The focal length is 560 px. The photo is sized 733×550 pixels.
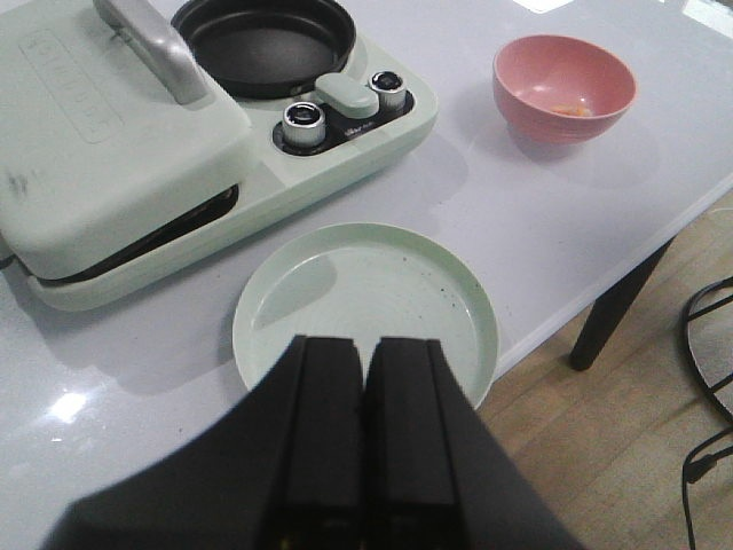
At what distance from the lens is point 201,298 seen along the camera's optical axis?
16.50 inches

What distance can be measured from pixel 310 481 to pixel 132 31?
1.218 ft

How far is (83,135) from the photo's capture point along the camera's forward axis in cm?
36.3

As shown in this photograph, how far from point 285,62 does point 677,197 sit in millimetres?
382

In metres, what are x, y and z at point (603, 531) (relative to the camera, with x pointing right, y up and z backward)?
(0.450, -0.537, -1.081)

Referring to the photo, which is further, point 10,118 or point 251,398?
point 10,118

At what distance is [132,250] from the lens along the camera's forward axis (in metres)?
0.367

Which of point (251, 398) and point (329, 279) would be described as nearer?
point (251, 398)

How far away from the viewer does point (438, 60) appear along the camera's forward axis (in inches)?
25.12

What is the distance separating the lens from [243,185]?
1.358 feet

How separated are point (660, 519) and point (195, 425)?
108.7cm

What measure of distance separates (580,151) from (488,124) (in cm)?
9.3

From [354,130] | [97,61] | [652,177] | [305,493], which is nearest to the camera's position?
[305,493]

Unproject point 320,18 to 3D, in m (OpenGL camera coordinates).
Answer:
(-0.046, 0.225, -0.552)

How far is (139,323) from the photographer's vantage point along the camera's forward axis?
0.403m

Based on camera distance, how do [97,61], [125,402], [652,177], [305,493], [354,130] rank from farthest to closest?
[652,177], [354,130], [97,61], [125,402], [305,493]

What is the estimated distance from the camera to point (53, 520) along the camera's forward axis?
0.324 metres

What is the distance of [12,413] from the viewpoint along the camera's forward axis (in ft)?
1.180

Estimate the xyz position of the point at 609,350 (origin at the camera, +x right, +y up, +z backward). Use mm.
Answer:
(572, -237, -1333)

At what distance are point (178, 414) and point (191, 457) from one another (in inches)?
12.55

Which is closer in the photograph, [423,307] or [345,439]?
[345,439]

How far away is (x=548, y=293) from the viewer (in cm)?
44.4

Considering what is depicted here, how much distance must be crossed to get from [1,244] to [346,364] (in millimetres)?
337
